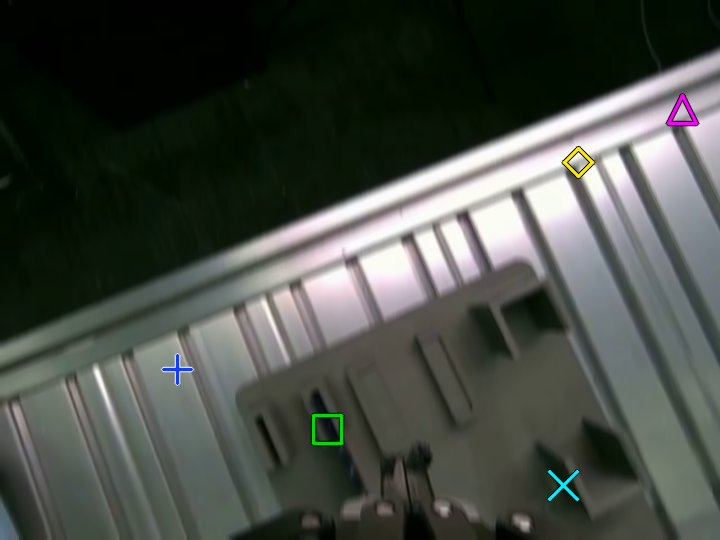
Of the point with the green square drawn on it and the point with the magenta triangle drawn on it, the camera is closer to the point with the green square drawn on it.
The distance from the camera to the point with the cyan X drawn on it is twenty-six centimetres.
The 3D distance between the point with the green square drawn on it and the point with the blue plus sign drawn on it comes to eleven centimetres.
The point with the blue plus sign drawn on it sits twenty-eight centimetres from the camera.
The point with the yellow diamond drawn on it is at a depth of thirty centimetres.
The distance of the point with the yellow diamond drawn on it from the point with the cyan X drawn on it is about twenty centimetres.
